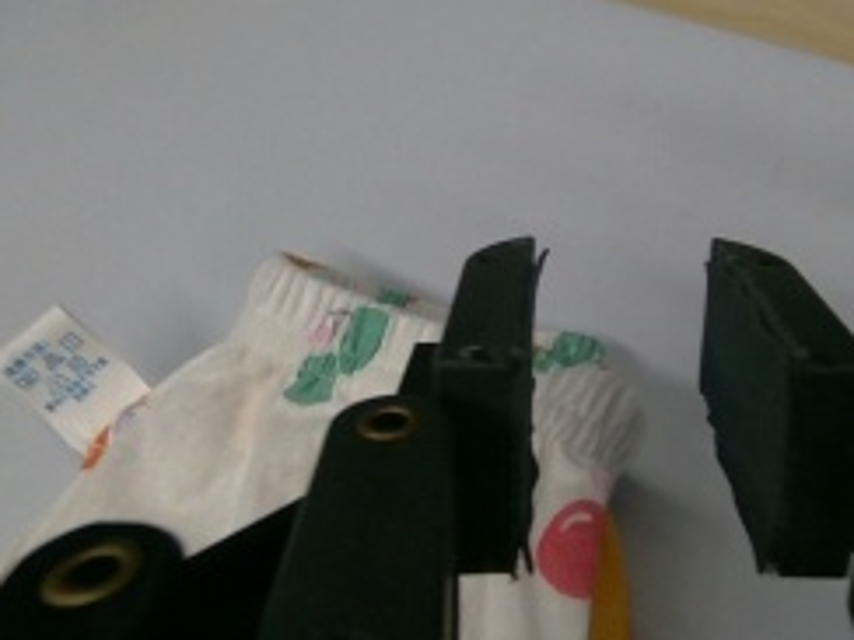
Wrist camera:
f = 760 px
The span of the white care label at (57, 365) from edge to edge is 2.8 cm.
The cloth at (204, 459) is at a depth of 15.9 cm.
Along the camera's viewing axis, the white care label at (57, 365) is 17.2 cm out.
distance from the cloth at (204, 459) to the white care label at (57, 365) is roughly 4.6 cm
